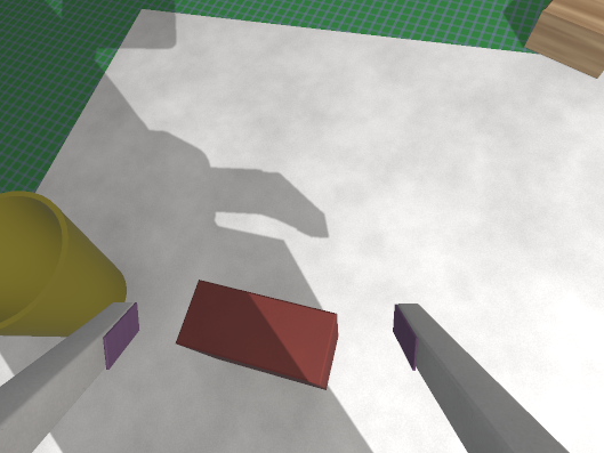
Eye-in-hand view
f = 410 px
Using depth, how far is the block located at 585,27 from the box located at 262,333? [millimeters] From the block located at 585,27 to the box located at 262,333 it is 295 millimeters.
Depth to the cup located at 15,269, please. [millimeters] Relative to the camera, the cup located at 15,269 sits at a depth of 241 millimeters.
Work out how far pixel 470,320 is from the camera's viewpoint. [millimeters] From where the picture was taken, pixel 470,320 is about 242 millimeters away.
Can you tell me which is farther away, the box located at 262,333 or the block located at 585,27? For the box located at 262,333 versus the block located at 585,27, the deeper object is the block.
